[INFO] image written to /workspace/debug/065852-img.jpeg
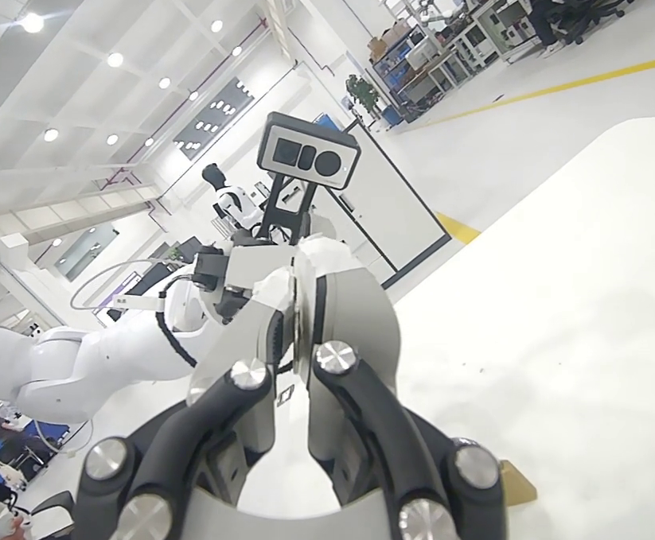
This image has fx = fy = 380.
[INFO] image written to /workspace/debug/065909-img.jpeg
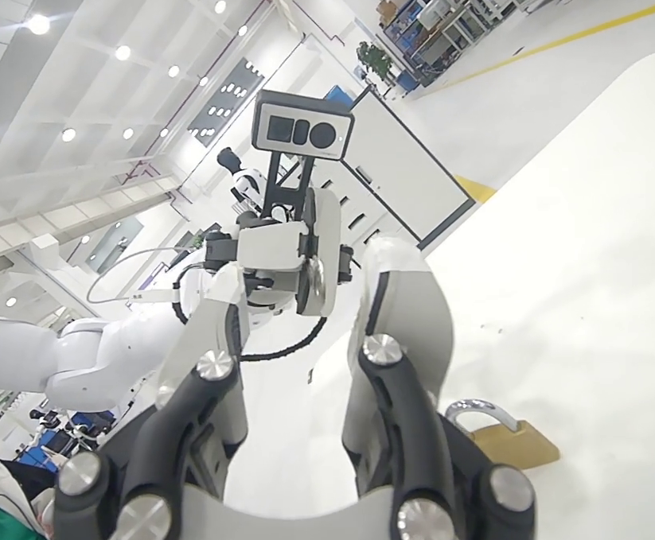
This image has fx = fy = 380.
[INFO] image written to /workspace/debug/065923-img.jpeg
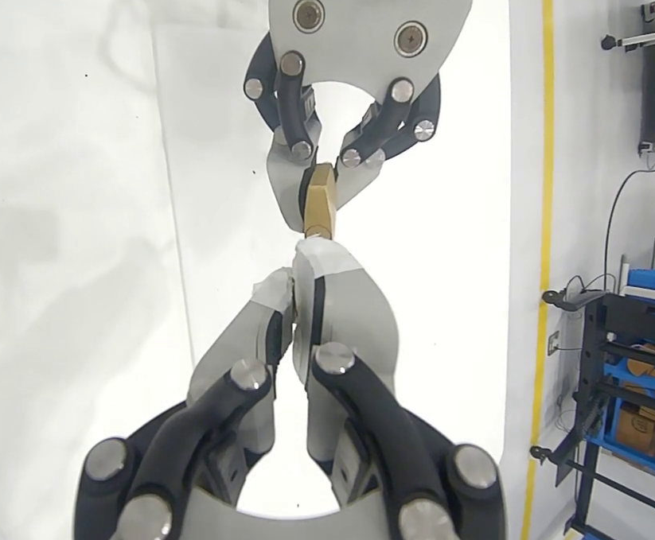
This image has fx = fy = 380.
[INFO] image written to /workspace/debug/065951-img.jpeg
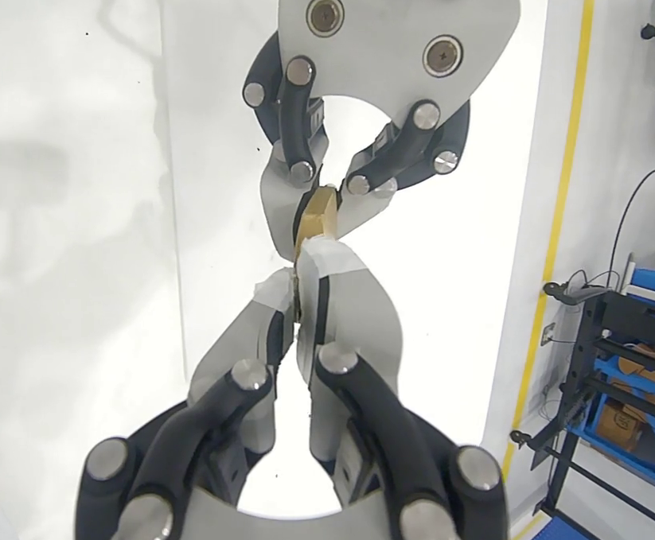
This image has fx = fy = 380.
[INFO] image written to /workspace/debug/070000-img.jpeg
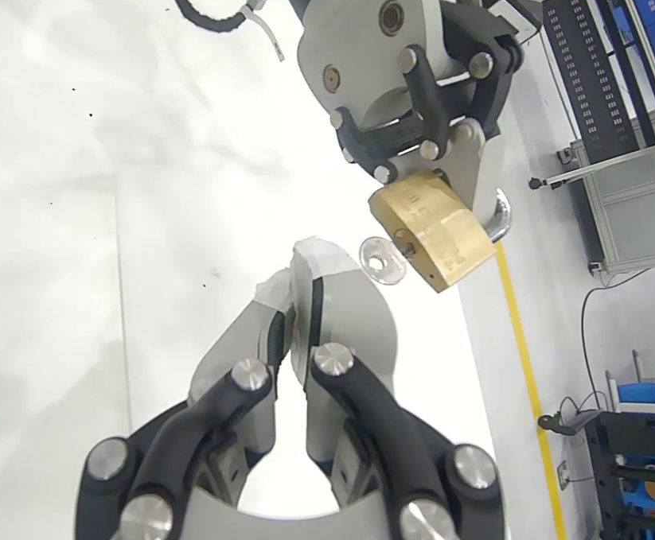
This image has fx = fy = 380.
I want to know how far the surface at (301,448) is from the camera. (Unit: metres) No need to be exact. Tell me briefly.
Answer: Approximately 0.3 m.
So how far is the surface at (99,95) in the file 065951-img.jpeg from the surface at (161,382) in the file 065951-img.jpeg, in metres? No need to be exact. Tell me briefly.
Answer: Estimated: 0.2 m.
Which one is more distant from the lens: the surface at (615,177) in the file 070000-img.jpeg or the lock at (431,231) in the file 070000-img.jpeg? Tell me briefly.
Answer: Farther: the surface at (615,177) in the file 070000-img.jpeg
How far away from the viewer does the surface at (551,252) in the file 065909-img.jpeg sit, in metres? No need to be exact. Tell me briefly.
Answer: 0.4 m from the camera.
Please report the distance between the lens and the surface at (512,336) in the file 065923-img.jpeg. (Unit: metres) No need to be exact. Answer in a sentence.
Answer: It's 2.0 m away.
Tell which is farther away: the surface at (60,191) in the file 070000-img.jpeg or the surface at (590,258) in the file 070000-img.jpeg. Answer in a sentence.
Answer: It's the surface at (590,258) in the file 070000-img.jpeg.
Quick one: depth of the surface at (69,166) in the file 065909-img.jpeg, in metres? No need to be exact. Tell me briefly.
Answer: Around 4.9 m.
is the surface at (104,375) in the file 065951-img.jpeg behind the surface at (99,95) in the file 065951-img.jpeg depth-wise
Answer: Yes.
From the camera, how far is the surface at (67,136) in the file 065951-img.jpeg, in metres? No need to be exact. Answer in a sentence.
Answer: The surface at (67,136) in the file 065951-img.jpeg sits about 0.2 m away.
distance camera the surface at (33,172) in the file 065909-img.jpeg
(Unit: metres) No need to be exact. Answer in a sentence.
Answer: Its depth is about 4.4 m.
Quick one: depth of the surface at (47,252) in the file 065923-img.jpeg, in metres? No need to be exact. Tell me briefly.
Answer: Close to 0.2 m.
